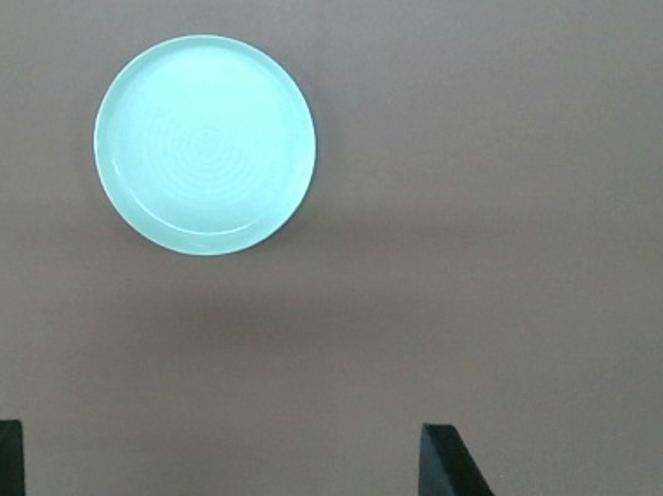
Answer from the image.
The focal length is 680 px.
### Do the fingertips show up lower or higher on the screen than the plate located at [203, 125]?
In the camera image, the fingertips appear lower than the plate located at [203, 125].

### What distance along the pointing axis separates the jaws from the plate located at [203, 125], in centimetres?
41.6 centimetres or so.

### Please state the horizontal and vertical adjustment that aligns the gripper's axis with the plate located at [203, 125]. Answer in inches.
Shift 1.7 inches left and 3.0 inches up.

